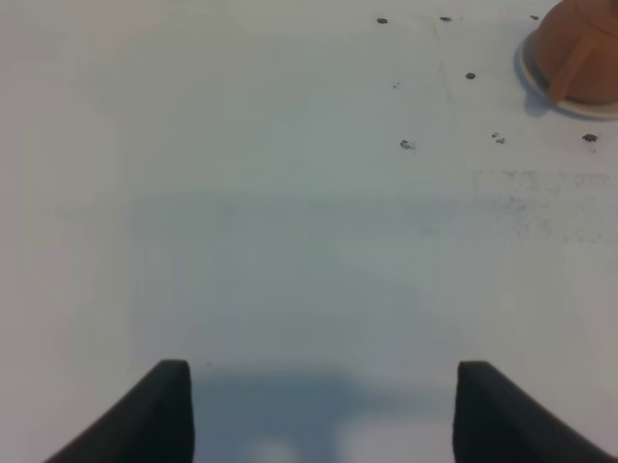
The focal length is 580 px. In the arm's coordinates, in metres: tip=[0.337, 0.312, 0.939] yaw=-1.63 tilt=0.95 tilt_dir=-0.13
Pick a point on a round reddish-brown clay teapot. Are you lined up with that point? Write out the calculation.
Round reddish-brown clay teapot: at (575, 48)
Spot straight below the gripper: below the image
Offset right in the image ≈ 0.196 m
Offset up in the image ≈ 0.286 m
Image right, in the arm's axes = (cos(yaw), sin(yaw)) = (cos(-1.63), sin(-1.63)) = (-0.059, -0.998)
Image up, in the arm's axes = (-sin(yaw), cos(yaw)) = (0.998, -0.059)
Move = offset right · image right + offset up · image up = 0.196 · (-0.059, -0.998) + 0.286 · (0.998, -0.059) = (0.274, -0.212) m
Goal = tip + move = (0.337, 0.312) + (0.274, -0.212) = (0.611, 0.100) m
Distance to move = √(0.274² + (-0.212)²) = 0.346 m
Lined up (within 0.02 m)? 0.346 ≥ 0.02, so no
